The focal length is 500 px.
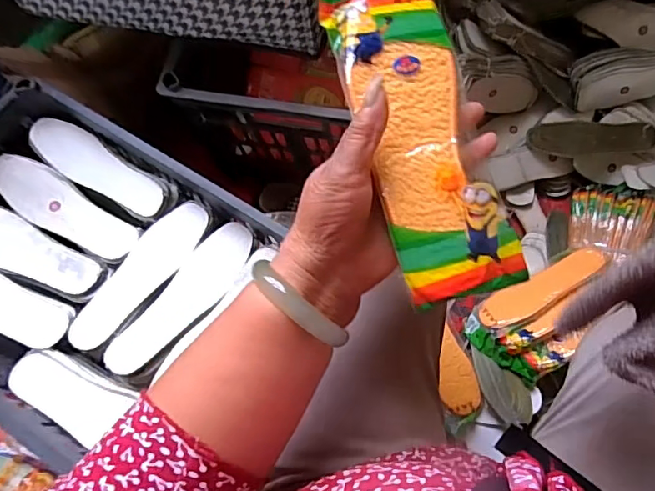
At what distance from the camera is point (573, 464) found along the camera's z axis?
15.36 inches

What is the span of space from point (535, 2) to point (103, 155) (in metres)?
0.783

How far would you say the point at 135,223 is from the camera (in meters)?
0.733

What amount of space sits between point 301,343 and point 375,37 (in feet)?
0.640

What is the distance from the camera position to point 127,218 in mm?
735

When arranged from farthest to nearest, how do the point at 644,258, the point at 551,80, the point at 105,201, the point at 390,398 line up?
1. the point at 551,80
2. the point at 105,201
3. the point at 390,398
4. the point at 644,258

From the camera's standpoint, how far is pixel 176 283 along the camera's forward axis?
0.682 meters

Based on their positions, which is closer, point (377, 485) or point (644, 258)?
point (644, 258)

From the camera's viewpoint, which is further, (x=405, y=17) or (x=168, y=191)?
(x=168, y=191)

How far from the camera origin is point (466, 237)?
11.82 inches

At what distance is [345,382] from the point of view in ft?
1.264

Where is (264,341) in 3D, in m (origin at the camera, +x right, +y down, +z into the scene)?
(-0.033, 0.055, 0.293)

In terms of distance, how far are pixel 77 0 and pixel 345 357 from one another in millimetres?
616

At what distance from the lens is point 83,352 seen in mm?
671

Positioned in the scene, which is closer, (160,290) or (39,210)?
(160,290)

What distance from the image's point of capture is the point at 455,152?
31.1cm

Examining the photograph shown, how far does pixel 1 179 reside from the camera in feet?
2.556

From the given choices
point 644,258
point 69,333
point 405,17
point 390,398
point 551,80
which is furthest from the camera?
point 551,80

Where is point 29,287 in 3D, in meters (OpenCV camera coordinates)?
(-0.371, 0.056, 0.714)

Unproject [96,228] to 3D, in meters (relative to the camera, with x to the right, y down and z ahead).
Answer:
(-0.303, -0.020, 0.743)

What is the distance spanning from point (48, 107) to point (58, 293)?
0.263m

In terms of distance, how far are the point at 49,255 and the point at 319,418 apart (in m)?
0.503
